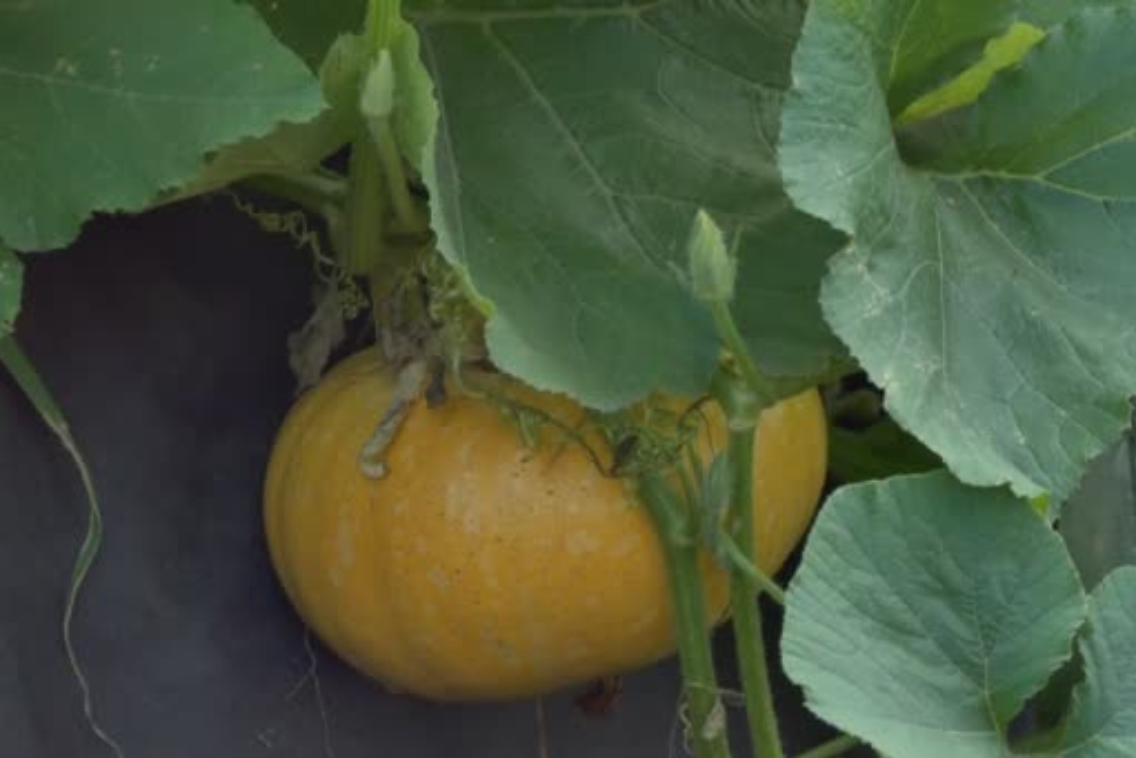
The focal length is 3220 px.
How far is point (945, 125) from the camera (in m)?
1.491
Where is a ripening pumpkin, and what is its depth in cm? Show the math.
Position in the image: (492, 539)
Opposite edges: (270, 539), (794, 539)
Size in the image = 794 - 270 = 524 px
Actual size ~ 25.0 cm
Depth = focal length * actual size / size in the image = 3220 * 25.0 / 524 = 153.6 cm
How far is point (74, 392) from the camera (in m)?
1.581
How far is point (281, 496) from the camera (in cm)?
158.7
